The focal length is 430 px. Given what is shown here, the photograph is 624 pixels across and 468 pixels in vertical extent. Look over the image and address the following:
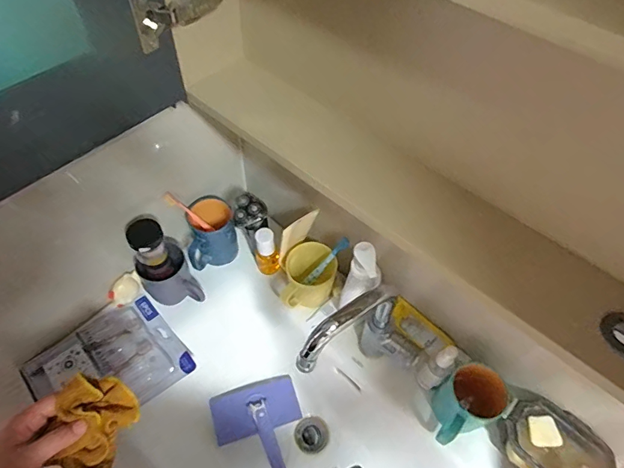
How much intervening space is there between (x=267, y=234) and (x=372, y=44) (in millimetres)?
364

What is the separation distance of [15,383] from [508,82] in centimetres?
80.7

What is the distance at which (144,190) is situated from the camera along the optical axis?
69.6 cm

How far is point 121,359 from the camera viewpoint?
0.713 meters

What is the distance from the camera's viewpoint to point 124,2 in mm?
441

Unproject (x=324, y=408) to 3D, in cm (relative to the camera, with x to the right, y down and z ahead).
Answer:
(2.5, 33.3, 82.3)

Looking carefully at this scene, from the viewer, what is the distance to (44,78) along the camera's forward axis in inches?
15.48

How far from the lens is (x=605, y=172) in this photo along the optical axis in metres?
0.499

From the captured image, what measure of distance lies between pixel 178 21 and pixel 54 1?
0.126m

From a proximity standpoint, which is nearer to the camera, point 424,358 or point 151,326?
point 424,358

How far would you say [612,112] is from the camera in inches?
18.65

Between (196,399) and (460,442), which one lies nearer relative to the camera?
(460,442)

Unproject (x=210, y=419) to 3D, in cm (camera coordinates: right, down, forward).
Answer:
(-18.4, 33.5, 77.9)

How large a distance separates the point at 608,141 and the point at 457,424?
1.353 ft

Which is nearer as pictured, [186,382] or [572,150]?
[572,150]

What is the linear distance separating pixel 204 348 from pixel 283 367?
159 mm

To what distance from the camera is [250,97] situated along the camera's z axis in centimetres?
62.6

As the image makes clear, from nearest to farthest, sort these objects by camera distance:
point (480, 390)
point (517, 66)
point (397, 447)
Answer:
point (517, 66)
point (480, 390)
point (397, 447)

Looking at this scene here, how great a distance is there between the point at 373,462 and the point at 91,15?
77.0cm

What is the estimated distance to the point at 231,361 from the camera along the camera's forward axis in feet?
2.633

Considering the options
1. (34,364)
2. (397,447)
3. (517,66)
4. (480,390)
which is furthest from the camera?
(397,447)

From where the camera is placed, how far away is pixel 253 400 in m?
0.798

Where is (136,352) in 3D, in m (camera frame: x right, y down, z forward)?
(-0.295, 0.199, 0.725)
